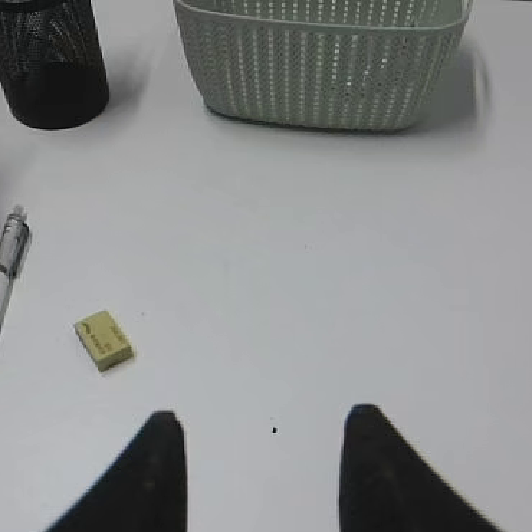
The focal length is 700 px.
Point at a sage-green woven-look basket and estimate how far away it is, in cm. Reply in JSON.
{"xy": [306, 63], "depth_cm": 46.4}
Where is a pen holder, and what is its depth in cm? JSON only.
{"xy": [45, 49], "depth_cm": 47.6}
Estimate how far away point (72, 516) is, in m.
0.085
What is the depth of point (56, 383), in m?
0.384
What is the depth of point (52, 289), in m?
0.424
